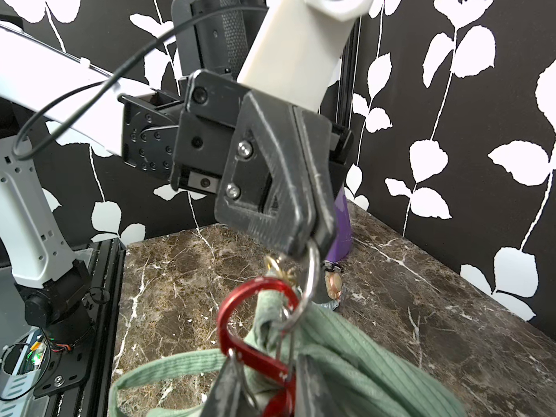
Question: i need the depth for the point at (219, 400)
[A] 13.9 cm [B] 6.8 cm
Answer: [B]

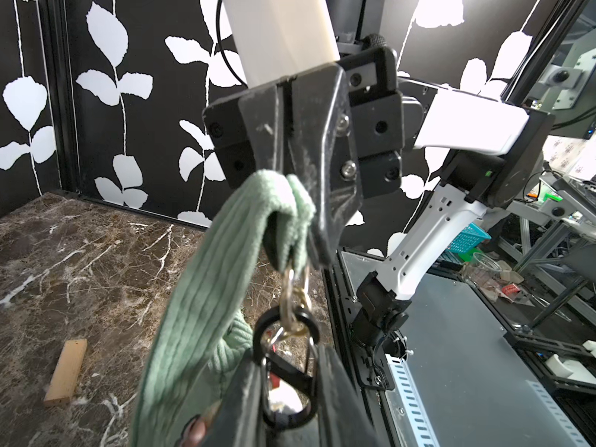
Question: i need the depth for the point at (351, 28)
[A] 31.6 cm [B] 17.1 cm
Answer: [B]

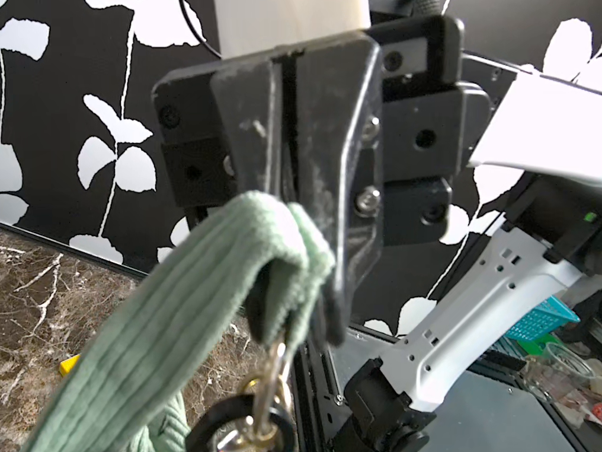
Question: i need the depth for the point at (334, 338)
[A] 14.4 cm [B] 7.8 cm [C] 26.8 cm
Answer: [B]

